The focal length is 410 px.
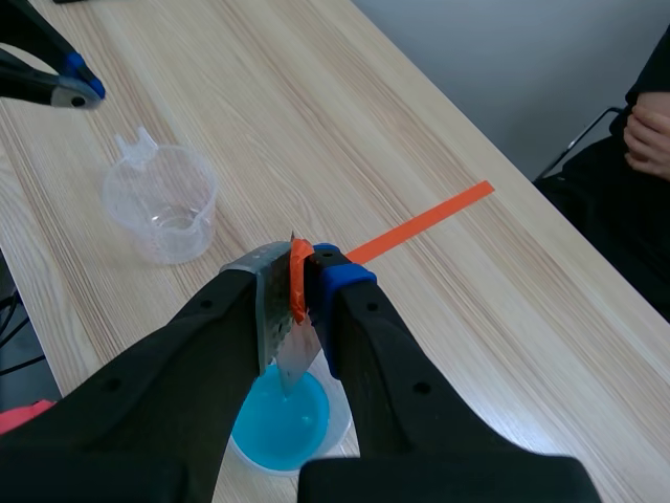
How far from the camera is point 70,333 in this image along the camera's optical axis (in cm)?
36.0

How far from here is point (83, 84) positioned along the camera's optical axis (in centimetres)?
27.3

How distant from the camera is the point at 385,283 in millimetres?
452

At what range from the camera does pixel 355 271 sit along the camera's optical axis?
10.3 cm

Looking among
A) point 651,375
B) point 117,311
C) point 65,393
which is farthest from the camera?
point 651,375

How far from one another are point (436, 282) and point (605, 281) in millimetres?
238

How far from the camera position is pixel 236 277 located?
10.0cm

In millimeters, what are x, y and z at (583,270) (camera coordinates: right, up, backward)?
(311, -28, -521)

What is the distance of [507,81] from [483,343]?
0.76m

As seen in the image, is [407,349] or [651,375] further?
[651,375]

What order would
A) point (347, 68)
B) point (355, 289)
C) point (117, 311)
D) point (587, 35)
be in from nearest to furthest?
point (355, 289)
point (117, 311)
point (347, 68)
point (587, 35)

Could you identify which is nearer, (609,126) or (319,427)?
(319,427)

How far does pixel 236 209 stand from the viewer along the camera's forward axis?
0.46m

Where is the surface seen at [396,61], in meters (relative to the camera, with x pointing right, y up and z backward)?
(0.087, 0.299, -0.648)

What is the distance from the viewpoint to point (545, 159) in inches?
43.88

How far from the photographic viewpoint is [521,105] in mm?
1006

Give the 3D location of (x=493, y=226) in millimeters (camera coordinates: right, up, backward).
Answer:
(195, 29, -525)

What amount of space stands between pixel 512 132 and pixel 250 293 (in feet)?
3.73

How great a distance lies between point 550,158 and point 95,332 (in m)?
1.13

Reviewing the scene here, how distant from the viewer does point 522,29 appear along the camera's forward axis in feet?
2.81

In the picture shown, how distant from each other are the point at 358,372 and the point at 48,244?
425 millimetres

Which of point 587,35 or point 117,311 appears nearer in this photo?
point 117,311
